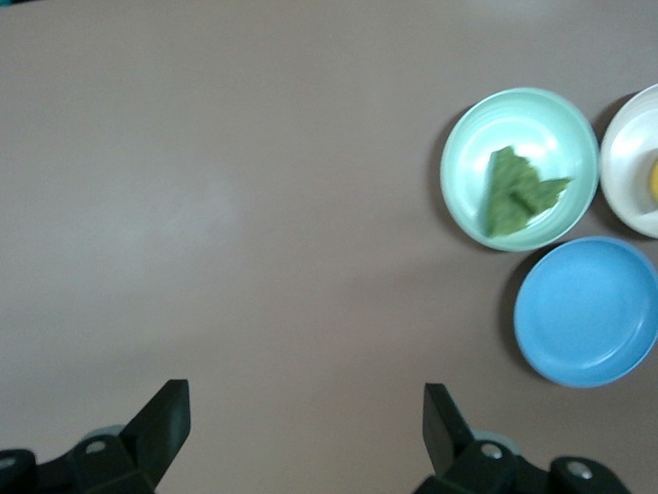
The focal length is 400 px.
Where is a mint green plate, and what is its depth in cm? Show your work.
Pixel: (528, 118)
Opposite edges: (519, 87), (519, 250)
Span in the image = 250 - 87 = 163 px
Real span ≈ 20.0 cm
Depth = focal length * real span / span in the image = 400 * 20.0 / 163 = 49.1 cm
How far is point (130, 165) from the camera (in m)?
0.499
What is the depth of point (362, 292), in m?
0.524
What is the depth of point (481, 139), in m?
0.503
